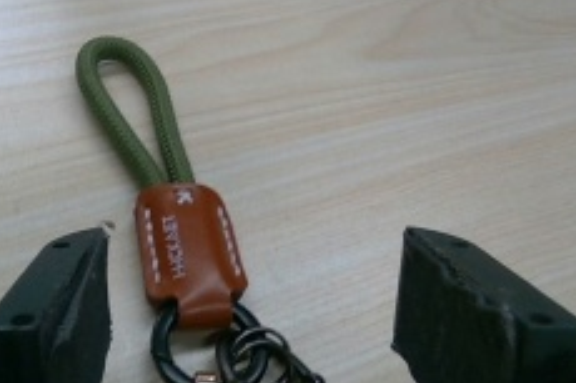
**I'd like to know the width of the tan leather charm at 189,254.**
About 2.3 centimeters, judging by the image.

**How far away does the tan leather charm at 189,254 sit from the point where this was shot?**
Looks like 13.1 centimeters.

